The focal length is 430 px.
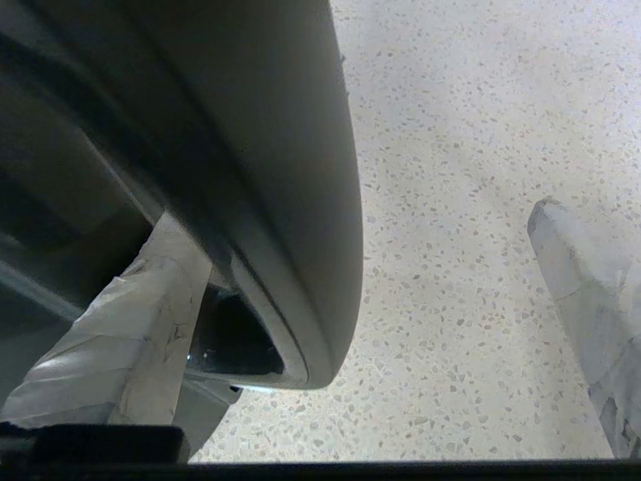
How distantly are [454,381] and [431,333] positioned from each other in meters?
0.02

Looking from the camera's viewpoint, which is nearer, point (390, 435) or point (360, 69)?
point (390, 435)

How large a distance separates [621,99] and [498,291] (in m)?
0.15

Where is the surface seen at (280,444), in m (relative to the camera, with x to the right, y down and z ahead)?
(-0.018, 0.089, 0.187)

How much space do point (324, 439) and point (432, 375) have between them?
56 millimetres

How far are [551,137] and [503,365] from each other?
0.447 ft

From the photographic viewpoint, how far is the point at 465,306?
0.21m

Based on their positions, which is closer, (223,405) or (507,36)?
(223,405)

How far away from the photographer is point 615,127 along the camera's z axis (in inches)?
9.59

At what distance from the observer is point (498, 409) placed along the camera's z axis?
0.19 meters

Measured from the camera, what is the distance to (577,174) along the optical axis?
0.770ft

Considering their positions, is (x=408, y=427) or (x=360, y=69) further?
(x=360, y=69)

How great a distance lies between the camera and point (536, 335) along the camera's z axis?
0.657 ft

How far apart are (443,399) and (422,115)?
0.16 metres

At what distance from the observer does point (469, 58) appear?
0.27m

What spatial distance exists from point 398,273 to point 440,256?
2.4 centimetres

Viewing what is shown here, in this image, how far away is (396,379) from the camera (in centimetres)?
19.6

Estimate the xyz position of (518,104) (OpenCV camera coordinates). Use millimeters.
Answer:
(120, -82, 254)

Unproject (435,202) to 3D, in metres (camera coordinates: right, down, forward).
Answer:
(0.062, -0.021, 0.232)

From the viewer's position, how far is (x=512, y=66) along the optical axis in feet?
0.88

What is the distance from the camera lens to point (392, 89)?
0.26m
